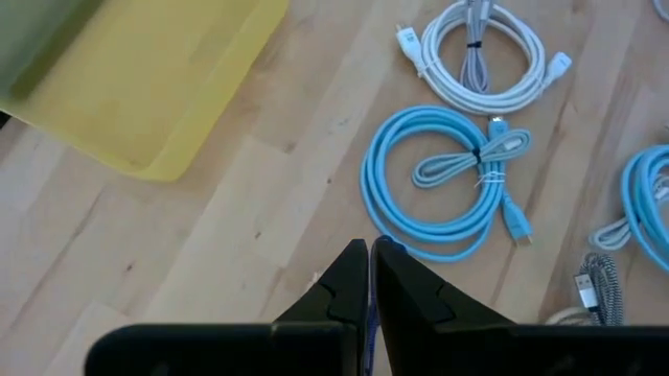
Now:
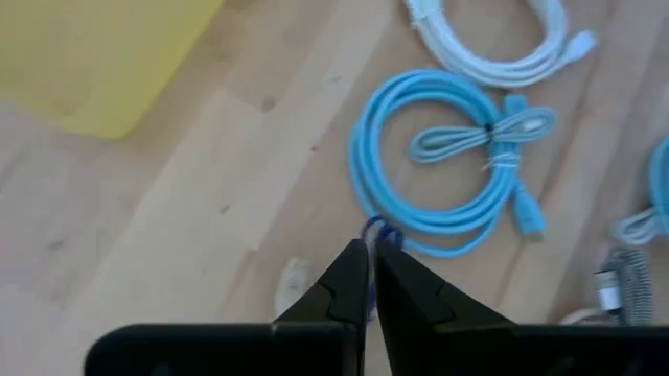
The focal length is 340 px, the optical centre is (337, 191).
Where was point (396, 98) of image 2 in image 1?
[397, 132]
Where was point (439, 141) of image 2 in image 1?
[437, 167]
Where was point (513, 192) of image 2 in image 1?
[502, 203]
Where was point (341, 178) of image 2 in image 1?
[353, 203]
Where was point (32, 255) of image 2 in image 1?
[110, 278]
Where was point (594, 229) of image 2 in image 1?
[576, 235]
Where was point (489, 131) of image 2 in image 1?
[477, 153]
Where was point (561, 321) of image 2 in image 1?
[549, 319]
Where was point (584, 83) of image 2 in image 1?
[559, 108]
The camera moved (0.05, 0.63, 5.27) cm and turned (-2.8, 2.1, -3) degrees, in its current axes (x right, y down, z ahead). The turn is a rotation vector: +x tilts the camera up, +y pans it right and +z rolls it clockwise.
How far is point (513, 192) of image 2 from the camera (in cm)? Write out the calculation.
Same point in image 1: (502, 203)
Lens distortion: small
Corrected for the turn = (502, 203) rotated by (2.8, -2.1, 3) degrees = (486, 194)
Parallax in x = 486 - 513 = -27 px
Pixels from centre = 486 - 337 = 149 px
Depth = (focal length · move right - pixels from centre · move ahead) / parallax = (340 · 0.05 - 149 · 5.27) / (-27) = (17 - 785.23) / (-27) = -768.23 / (-27) = 28.5 cm
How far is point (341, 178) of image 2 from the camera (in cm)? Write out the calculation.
Same point in image 1: (353, 203)
Lens distortion: small
Corrected for the turn = (353, 203) rotated by (2.8, -2.1, 3) degrees = (340, 187)
Parallax in y = 187 - 178 = 9 px, too small to triangulate
Depth ≈ 26.4 cm
